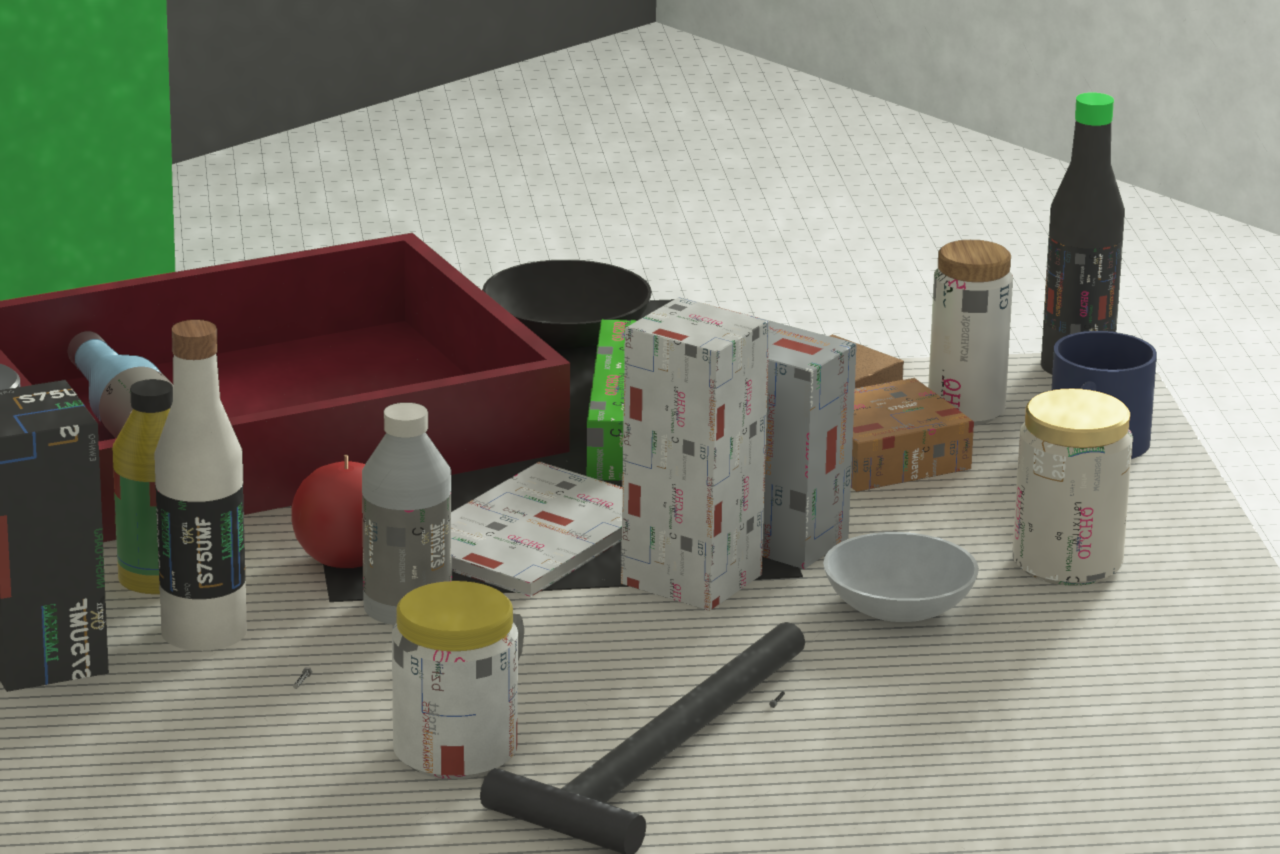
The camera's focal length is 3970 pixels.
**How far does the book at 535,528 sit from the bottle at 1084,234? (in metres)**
0.55

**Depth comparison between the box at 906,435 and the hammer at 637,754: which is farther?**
box

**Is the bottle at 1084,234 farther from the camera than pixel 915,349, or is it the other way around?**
pixel 915,349

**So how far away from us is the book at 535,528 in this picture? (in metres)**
2.92

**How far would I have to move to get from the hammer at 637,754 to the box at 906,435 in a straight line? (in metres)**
0.51

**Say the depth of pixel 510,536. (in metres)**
2.91

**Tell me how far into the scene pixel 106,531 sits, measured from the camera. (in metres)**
2.91

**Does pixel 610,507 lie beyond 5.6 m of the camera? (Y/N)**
N.

